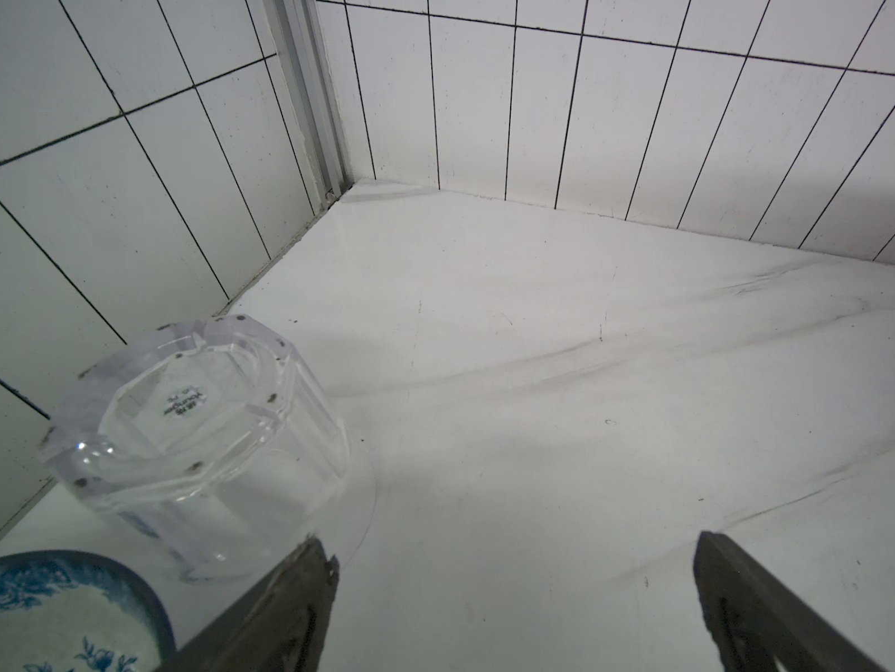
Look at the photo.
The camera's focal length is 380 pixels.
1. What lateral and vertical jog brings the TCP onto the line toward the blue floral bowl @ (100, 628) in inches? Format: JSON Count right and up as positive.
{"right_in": -5.3, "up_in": -1.9}
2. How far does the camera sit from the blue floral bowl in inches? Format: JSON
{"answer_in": 4.9}
